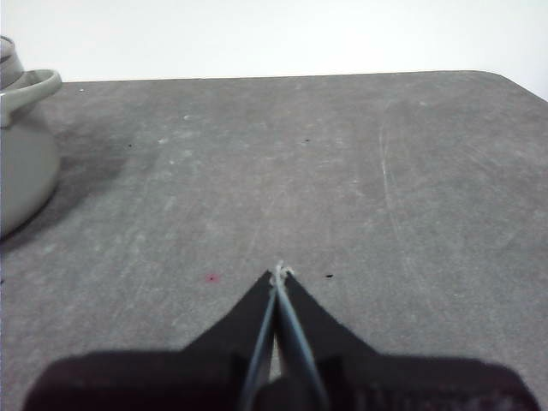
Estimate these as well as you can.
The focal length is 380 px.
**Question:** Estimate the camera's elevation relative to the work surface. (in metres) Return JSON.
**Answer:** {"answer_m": 0.21}

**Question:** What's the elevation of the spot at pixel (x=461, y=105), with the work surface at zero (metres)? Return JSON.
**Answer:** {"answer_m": 0.00}

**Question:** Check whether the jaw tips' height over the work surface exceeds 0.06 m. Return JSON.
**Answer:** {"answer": true}

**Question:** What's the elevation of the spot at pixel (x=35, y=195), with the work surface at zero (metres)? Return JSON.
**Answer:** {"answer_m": 0.03}

